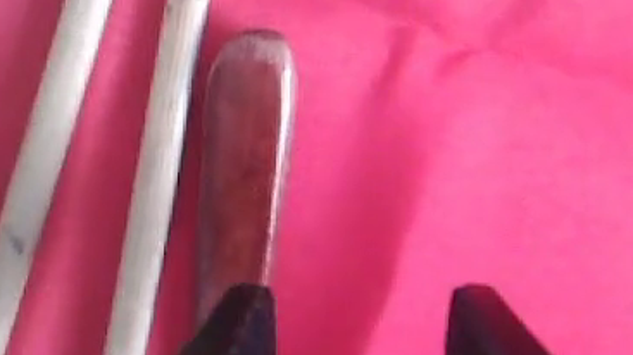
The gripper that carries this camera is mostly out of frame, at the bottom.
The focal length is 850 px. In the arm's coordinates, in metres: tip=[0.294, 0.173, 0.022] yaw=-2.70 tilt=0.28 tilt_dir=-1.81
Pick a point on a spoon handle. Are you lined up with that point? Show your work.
Spoon handle: at (244, 162)
Where the gripper would land: (328, 272)
Offset right in the picture ~ -0.015 m
Offset up in the picture ~ 0.022 m
Picture right, in the arm's axes = (cos(yaw), sin(yaw)) = (cos(-2.70), sin(-2.70)) = (-0.904, -0.427)
Picture up, in the arm's axes = (-sin(yaw), cos(yaw)) = (0.427, -0.904)
Move = offset right * picture right + offset up * picture up = -0.015 * (-0.904, -0.427) + 0.022 * (0.427, -0.904) = (0.023, -0.013) m
New position = tip + move = (0.294, 0.173) + (0.023, -0.013) = (0.317, 0.160) m
Length of the move = sqrt(0.023**2 + (-0.013)**2) = 0.026 m
Lined up (within 0.02 m)? 0.026 >= 0.02, so no
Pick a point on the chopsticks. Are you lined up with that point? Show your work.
Chopsticks: at (162, 128)
Where the gripper would land: (328, 272)
Offset right in the picture ~ -0.029 m
Offset up in the picture ~ 0.027 m
Picture right, in the arm's axes = (cos(yaw), sin(yaw)) = (cos(-2.70), sin(-2.70)) = (-0.904, -0.427)
Picture up, in the arm's axes = (-sin(yaw), cos(yaw)) = (0.427, -0.904)
Move = offset right * picture right + offset up * picture up = -0.029 * (-0.904, -0.427) + 0.027 * (0.427, -0.904) = (0.038, -0.012) m
New position = tip + move = (0.294, 0.173) + (0.038, -0.012) = (0.332, 0.161) m
Length of the move = sqrt(0.038**2 + (-0.012)**2) = 0.040 m
Lined up (within 0.02 m)? 0.040 >= 0.02, so no
